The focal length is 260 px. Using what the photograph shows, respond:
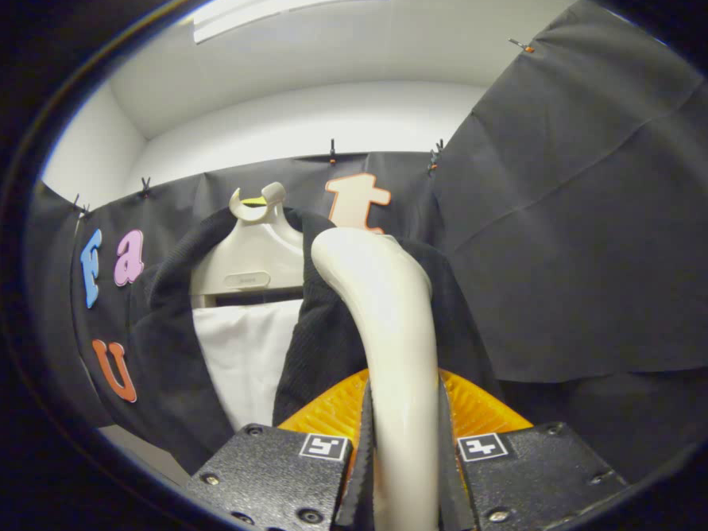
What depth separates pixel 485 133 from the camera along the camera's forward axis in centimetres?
50.3

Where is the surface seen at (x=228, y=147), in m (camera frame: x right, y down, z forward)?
(-0.567, -0.555, 0.874)

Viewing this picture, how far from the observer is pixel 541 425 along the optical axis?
52 mm

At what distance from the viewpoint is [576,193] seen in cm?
28.0

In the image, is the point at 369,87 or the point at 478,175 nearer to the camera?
the point at 478,175

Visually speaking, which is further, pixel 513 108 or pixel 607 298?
pixel 513 108

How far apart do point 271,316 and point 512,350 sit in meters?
0.484

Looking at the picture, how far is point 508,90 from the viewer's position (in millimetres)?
366

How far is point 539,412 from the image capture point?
34.1cm

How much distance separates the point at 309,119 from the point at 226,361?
1142 millimetres

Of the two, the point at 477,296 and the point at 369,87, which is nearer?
the point at 477,296

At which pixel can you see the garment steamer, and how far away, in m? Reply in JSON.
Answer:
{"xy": [387, 335], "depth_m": 0.116}

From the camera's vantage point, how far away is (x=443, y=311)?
219 mm

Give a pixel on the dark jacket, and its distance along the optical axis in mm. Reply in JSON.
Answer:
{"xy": [317, 335], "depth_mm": 185}

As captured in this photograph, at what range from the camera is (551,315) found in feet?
1.127

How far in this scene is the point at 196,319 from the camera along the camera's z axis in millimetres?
203

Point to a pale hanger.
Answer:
[253,256]

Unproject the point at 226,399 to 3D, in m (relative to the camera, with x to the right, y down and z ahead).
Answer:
(-0.122, 0.131, 0.175)

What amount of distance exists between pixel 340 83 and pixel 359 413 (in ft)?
5.489

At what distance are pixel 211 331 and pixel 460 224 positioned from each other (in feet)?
2.213
